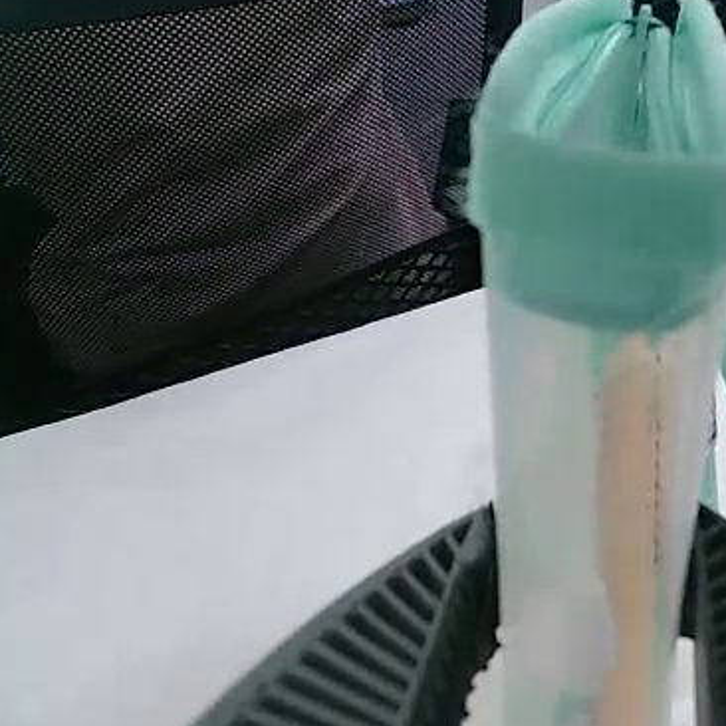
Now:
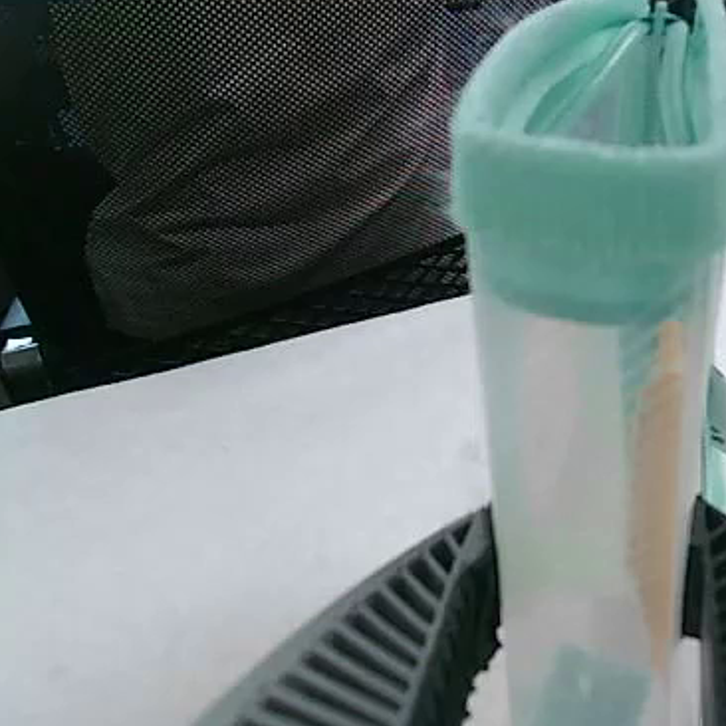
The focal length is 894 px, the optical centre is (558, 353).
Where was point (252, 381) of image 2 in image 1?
[203, 408]
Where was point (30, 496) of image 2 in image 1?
out of view
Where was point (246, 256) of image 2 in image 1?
[193, 282]
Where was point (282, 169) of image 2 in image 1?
[224, 192]
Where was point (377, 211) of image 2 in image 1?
[324, 229]
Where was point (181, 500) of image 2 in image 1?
[135, 533]
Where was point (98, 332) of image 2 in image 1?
[44, 367]
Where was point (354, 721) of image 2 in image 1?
on the gripper
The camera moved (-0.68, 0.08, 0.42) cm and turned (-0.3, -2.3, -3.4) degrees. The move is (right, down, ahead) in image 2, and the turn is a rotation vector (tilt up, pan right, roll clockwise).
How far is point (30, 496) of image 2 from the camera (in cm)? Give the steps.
Same point in image 1: out of view, so can't triangulate
Depth by eye ≈ 41.8 cm
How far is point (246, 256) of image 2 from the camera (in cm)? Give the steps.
Same point in image 1: (193, 282)
Lens distortion: small
Without the rotation = (193, 282) rotated by (0.3, 2.3, 3.4) degrees = (239, 258)
Parallax in x = 239 - 246 = -7 px, too small to triangulate
Depth by eye ≈ 74.9 cm
